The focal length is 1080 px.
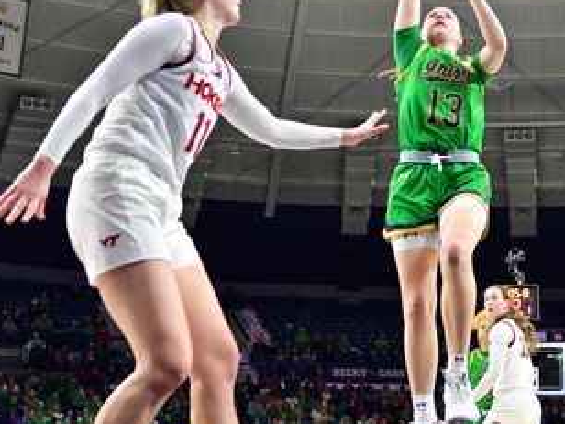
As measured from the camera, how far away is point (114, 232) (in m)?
3.55

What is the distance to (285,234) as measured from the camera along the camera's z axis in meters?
31.3

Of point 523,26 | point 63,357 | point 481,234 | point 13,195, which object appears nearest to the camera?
point 13,195

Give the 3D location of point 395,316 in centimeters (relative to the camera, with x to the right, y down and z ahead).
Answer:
(337, 313, 3209)

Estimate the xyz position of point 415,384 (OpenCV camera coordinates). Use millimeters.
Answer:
(711, 925, 5734)

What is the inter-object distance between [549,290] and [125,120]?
28923 millimetres

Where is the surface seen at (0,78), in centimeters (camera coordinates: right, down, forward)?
(-660, -320, 2701)

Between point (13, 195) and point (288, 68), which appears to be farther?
point (288, 68)

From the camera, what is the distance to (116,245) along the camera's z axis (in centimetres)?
354

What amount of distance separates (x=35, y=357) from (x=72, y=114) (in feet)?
84.8

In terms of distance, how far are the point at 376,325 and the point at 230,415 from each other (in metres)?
28.3

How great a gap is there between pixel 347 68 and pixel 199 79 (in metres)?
21.9

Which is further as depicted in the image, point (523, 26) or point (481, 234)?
point (523, 26)

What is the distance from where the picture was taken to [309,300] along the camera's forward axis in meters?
32.6

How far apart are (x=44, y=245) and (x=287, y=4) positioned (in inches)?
447

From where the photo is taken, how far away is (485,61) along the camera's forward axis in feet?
18.9

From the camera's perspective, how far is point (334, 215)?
3091cm

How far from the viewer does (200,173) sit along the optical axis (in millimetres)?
29421

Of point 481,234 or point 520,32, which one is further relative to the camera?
point 520,32

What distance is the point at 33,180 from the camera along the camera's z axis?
11.1 feet

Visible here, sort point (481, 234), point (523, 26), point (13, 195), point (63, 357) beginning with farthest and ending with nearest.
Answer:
point (63, 357) → point (523, 26) → point (481, 234) → point (13, 195)

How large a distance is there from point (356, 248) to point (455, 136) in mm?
25983

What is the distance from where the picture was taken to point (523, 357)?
7653 mm
